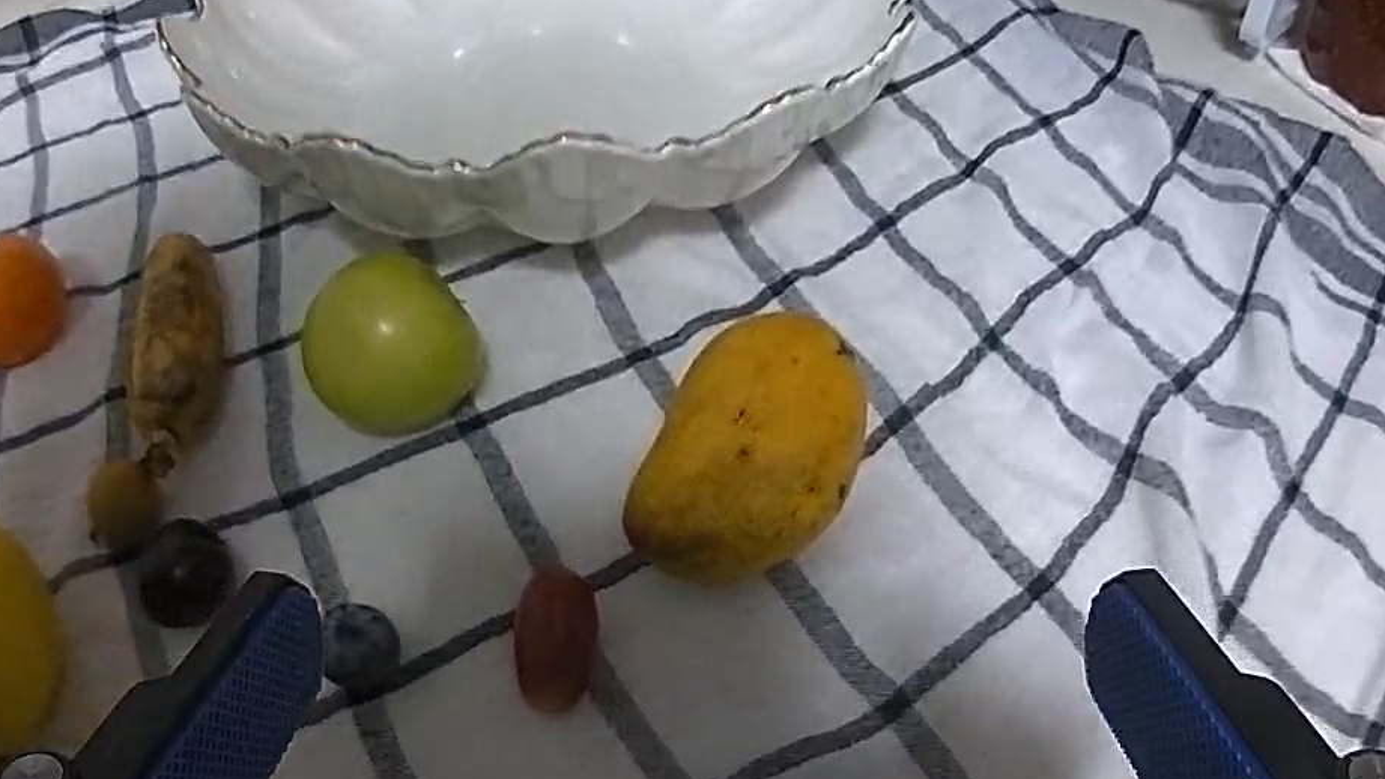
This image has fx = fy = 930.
[request] Would carrying the bowl at pixel (540, 56) to the mango move it farther from the camera or closer to the camera?
[reply] closer
[request] The mango narrower than 3.3 centimeters?
[reply] No
[request] Taking the bowl at pixel (540, 56) as the starting point, is the mango up or down in the frame?
[reply] down
